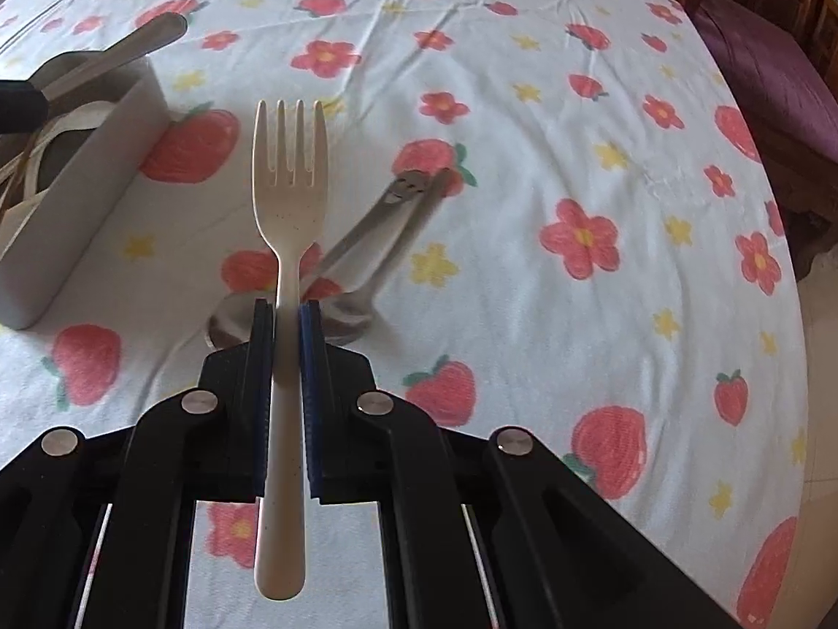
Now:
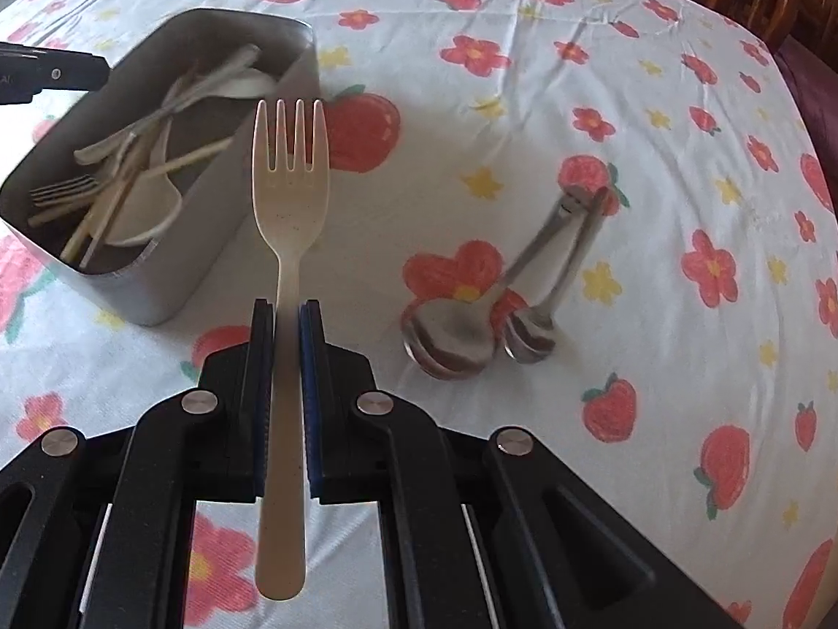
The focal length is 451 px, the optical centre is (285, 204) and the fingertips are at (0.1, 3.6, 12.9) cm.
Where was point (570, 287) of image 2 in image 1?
[394, 271]
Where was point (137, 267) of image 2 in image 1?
out of view
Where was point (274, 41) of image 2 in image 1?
[117, 75]
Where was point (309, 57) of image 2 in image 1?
[150, 85]
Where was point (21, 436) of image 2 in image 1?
out of view
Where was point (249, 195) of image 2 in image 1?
[100, 210]
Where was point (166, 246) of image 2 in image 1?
[19, 260]
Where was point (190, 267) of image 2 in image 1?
[45, 277]
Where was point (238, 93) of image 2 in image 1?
[87, 125]
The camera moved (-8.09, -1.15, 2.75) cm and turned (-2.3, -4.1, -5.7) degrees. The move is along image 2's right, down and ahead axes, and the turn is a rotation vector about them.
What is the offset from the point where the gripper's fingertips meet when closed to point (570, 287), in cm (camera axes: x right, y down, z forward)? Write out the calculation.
In image 1: (394, 271)
Lens distortion: too large to triangulate
Depth ≈ 20.2 cm
Right of the camera ≈ 15.1 cm
Down from the camera ≈ 4.4 cm
Offset = (right, down, depth) - fingertips = (15.1, 4.4, 20.2) - (0.1, 3.6, 12.9) = (15.0, 0.8, 7.3) cm
Between the fingers? no
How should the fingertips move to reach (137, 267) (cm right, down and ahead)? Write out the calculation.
In image 1: out of view, so can't triangulate
Depth ≈ 18.3 cm
Right of the camera ≈ -6.3 cm
Down from the camera ≈ 2.7 cm
Offset = (right, down, depth) - fingertips = (-6.3, 2.7, 18.3) - (0.1, 3.6, 12.9) = (-6.4, -0.9, 5.4) cm
Between the fingers? no
